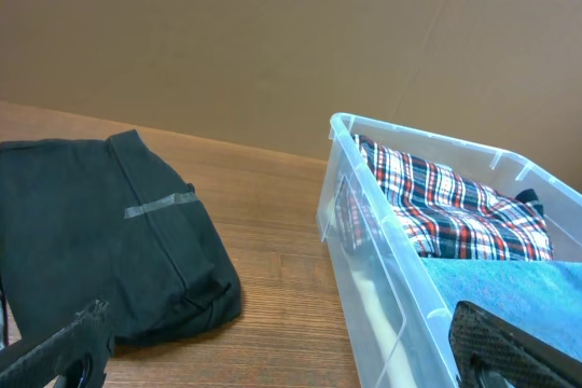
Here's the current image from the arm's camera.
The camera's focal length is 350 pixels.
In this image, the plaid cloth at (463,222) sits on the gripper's right.
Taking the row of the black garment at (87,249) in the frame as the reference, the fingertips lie below it.
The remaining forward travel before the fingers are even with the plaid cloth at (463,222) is 0.23 meters.
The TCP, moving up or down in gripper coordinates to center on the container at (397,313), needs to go 0.09 meters down.
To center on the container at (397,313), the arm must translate right.
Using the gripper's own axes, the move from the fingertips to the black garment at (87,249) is 0.16 meters to the left, 0.09 meters down and 0.16 meters forward.
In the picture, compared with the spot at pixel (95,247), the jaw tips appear lower.
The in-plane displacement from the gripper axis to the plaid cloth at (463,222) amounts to 0.18 meters to the right and 0.11 meters down.
